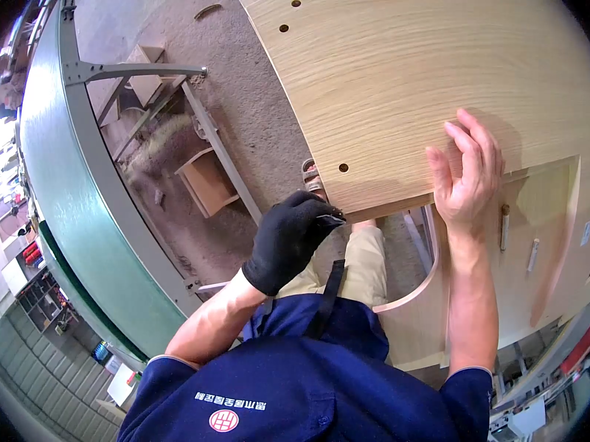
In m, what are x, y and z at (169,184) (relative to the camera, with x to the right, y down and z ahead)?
(-0.877, -0.255, 1.408)

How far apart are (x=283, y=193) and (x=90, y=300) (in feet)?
4.855

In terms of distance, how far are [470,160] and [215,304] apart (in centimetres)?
36.0

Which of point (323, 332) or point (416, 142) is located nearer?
point (416, 142)

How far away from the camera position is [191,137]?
1219 millimetres

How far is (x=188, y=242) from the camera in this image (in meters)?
1.618

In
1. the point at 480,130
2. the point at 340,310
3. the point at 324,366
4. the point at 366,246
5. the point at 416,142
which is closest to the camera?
the point at 480,130

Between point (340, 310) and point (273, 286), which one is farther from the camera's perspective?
point (340, 310)

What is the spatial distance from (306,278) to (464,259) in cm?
41.4

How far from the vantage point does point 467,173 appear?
0.188 m

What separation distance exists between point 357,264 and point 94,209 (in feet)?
2.537

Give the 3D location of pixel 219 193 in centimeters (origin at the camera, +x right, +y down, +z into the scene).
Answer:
(-40.5, -14.9, 117.4)

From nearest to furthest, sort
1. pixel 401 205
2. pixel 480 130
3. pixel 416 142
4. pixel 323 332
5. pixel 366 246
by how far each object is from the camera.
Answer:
pixel 480 130
pixel 416 142
pixel 401 205
pixel 323 332
pixel 366 246

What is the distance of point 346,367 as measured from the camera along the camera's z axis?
24.8 centimetres

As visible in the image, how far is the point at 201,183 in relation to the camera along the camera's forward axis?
3.647ft

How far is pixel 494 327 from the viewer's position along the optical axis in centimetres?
20.9

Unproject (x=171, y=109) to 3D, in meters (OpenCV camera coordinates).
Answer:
(-0.764, -0.697, 1.138)

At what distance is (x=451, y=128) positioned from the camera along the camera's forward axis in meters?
0.191

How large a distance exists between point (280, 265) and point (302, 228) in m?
0.050

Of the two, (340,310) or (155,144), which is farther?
(155,144)

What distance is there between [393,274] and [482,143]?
4.139 feet

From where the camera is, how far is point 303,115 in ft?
0.815

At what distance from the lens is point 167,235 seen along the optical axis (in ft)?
5.428
